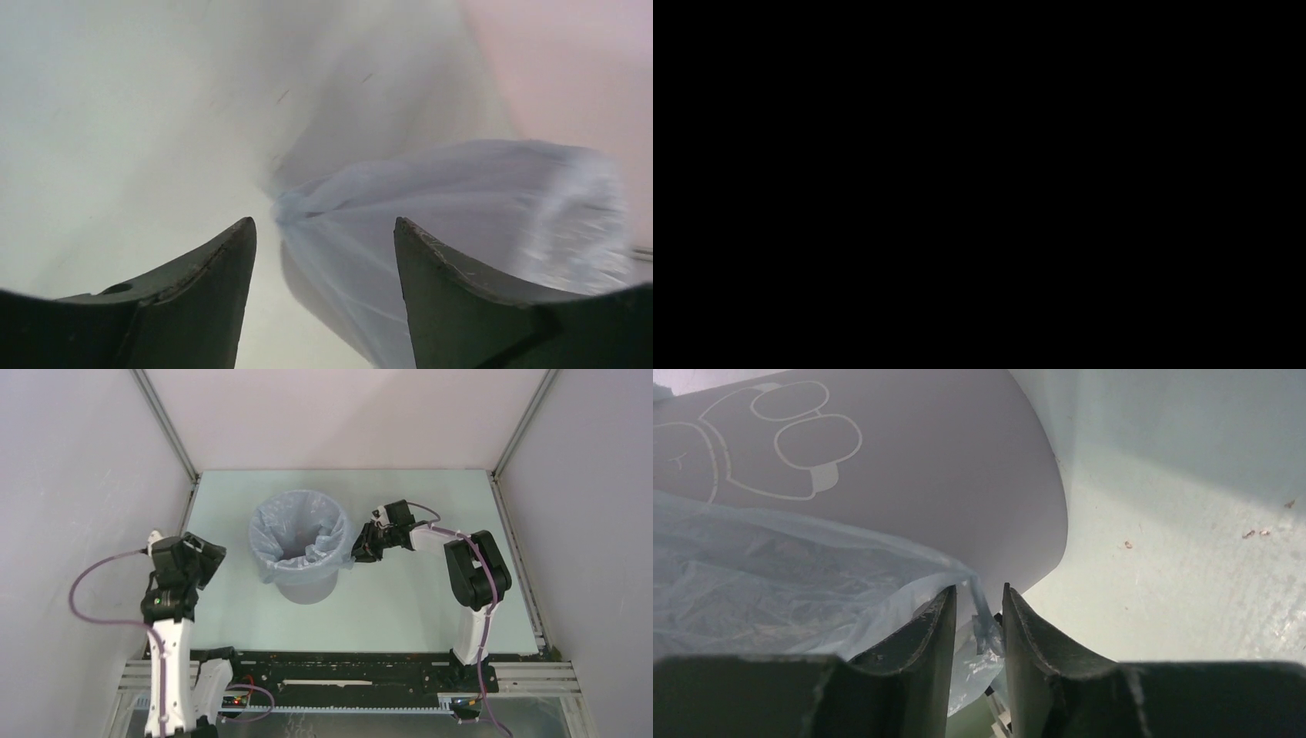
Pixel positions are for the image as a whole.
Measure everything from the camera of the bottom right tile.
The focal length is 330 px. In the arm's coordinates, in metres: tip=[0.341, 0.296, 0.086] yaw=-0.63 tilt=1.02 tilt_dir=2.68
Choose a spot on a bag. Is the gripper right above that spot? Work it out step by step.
Bag: pixel (791, 576)
Going straight down, the gripper lands at: (1105, 519)
Error right in the picture ≈ -0.033 m
Error up in the picture ≈ 0.024 m, ignoring height (the point only appears below the landing spot because of the viewpoint)
Picture right, in the arm's axes = (cos(yaw), sin(yaw)) = (cos(-0.63), sin(-0.63)) = (0.808, -0.589)
Picture up, in the arm's axes = (-sin(yaw), cos(yaw)) = (0.589, 0.808)
Move = error right * picture right + error up * picture up = -0.033 * (0.808, -0.589) + 0.024 * (0.589, 0.808) = (-0.013, 0.039) m
New position = tip + move = (0.341, 0.296) + (-0.013, 0.039) = (0.328, 0.335) m
Length of the move = sqrt((-0.013)^2 + 0.039^2) = 0.041 m
Lined up (within 0.02 m)? 0.041 >= 0.02, so no
